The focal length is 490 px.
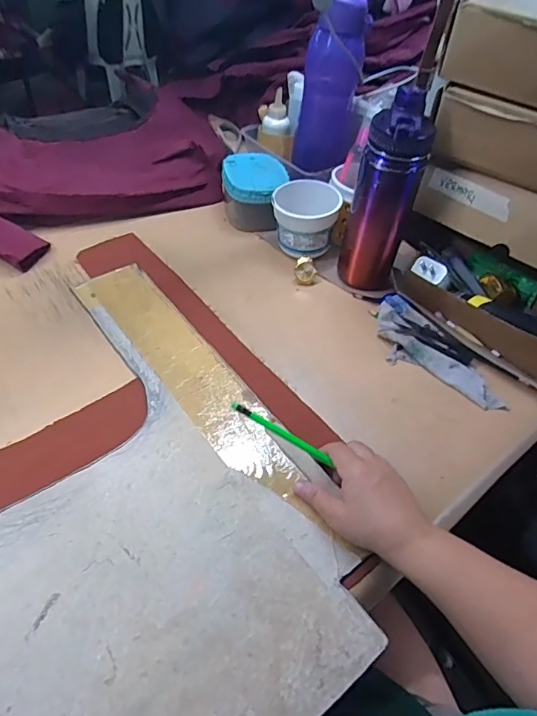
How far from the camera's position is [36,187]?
65.9 centimetres

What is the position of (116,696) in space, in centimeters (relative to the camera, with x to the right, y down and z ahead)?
(-10.5, 23.3, 33.6)

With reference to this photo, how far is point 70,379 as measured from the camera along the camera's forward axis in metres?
0.52

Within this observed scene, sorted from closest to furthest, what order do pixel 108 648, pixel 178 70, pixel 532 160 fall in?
pixel 108 648
pixel 532 160
pixel 178 70

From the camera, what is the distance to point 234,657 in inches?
14.07

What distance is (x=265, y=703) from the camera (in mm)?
339

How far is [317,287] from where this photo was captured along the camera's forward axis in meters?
0.65

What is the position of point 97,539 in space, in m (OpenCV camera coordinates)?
(-0.142, 0.151, 0.404)

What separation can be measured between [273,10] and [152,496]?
896 millimetres

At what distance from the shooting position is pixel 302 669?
0.35 meters

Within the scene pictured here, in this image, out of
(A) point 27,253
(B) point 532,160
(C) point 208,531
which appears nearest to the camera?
(C) point 208,531

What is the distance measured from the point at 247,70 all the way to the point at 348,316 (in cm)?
53.9

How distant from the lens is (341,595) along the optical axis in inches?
15.33

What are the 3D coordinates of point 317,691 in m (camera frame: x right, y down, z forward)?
(0.035, 0.236, 0.346)

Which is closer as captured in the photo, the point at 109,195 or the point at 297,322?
the point at 297,322

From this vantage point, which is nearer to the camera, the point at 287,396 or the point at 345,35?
the point at 287,396

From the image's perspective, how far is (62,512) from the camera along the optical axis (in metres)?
0.41

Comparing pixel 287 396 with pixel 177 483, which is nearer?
pixel 177 483

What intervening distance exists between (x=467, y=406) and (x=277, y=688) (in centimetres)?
33.3

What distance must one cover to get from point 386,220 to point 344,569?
0.40m

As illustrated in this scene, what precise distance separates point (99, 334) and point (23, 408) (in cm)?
11.6

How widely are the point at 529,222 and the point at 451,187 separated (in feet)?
0.33

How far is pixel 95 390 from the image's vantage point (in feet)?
1.68
